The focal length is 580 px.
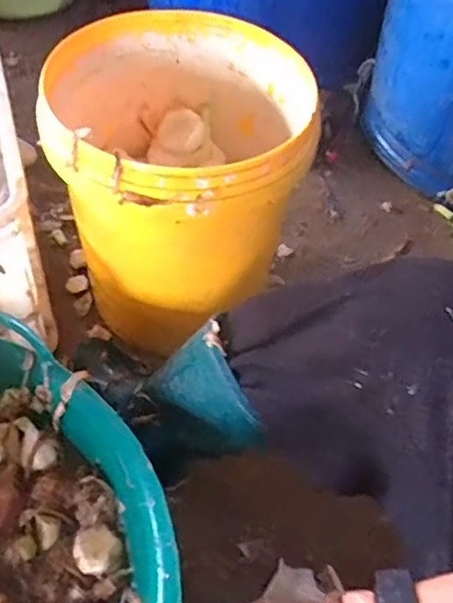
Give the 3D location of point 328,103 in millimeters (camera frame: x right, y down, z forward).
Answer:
(186, -362, 1051)

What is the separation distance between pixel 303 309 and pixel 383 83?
669mm

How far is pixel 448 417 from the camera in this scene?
1.359ft

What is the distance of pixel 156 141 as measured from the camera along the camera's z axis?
0.773 m

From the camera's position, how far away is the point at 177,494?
2.273ft

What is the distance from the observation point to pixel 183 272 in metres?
0.693

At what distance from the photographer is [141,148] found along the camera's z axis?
0.803 metres

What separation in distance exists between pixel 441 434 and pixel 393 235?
2.052ft

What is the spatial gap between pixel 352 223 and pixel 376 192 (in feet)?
0.288

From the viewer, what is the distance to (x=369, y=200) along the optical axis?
3.379 feet

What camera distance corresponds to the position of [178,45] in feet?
2.352

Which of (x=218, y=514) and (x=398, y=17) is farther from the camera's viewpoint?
(x=398, y=17)

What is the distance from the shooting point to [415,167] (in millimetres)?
1045

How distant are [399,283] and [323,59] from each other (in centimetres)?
82.7

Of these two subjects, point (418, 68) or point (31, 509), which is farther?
point (418, 68)

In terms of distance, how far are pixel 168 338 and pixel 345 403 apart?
396 millimetres

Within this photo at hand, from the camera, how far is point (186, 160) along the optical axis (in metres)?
0.771

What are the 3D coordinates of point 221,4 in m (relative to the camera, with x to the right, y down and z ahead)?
(-0.009, -0.552, 1.070)

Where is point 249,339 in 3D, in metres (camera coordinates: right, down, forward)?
(0.022, 0.037, 0.558)

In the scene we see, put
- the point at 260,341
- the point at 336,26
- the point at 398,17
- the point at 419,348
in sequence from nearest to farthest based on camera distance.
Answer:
the point at 419,348, the point at 260,341, the point at 398,17, the point at 336,26

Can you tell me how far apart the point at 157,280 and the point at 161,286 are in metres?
0.011

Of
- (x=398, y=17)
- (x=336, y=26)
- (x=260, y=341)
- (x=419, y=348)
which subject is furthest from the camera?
(x=336, y=26)

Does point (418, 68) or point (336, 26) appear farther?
point (336, 26)
